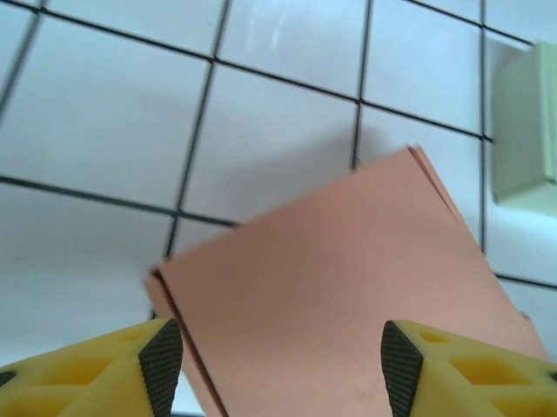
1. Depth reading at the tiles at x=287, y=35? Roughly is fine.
about 230 millimeters
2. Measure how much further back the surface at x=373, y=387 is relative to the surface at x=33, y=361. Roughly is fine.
about 93 millimeters
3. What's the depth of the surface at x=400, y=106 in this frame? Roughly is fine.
about 240 millimeters
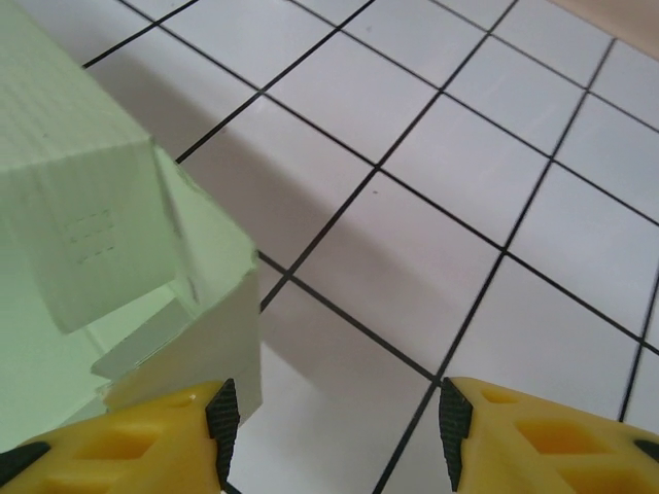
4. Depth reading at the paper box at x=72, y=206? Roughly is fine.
about 99 millimeters
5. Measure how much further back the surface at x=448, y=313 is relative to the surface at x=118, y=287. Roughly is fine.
about 115 millimeters
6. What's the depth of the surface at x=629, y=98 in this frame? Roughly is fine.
about 357 millimeters
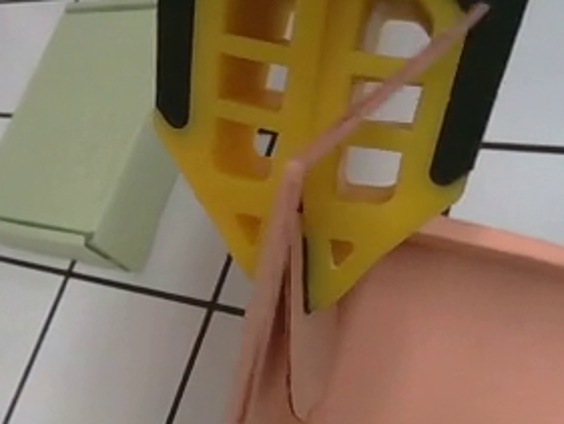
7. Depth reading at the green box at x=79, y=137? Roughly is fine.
about 426 millimeters
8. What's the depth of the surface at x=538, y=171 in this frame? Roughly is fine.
about 353 millimeters
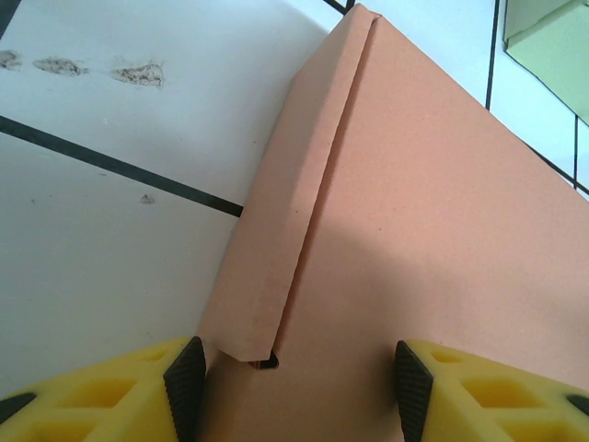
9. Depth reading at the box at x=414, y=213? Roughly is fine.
about 103 millimeters
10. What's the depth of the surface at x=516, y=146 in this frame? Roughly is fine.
about 133 millimeters
